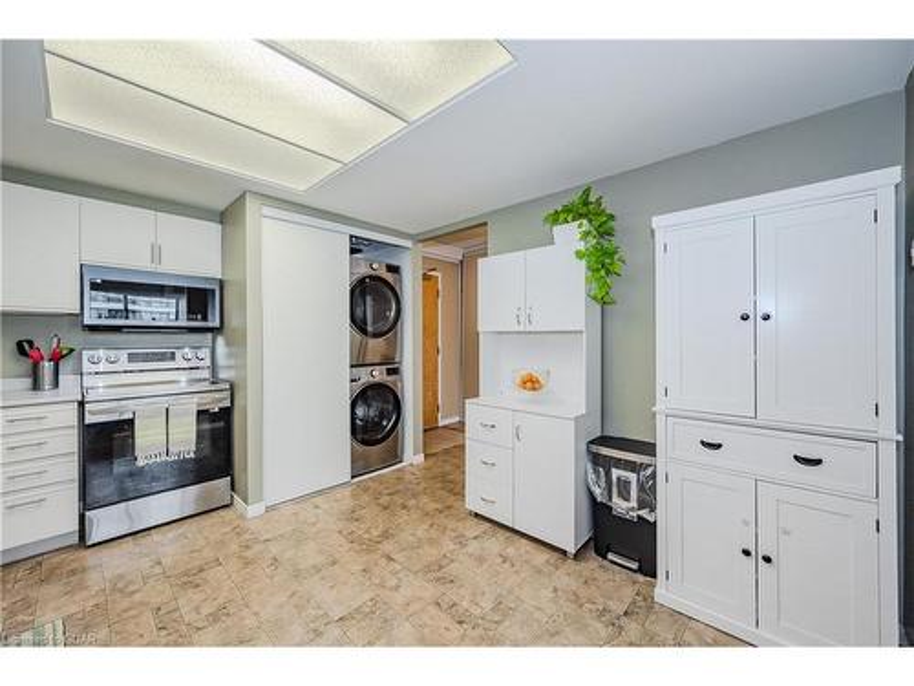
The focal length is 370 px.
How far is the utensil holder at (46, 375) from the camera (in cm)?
240.4
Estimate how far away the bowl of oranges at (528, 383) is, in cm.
272.4
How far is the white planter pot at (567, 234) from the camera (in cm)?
237.7
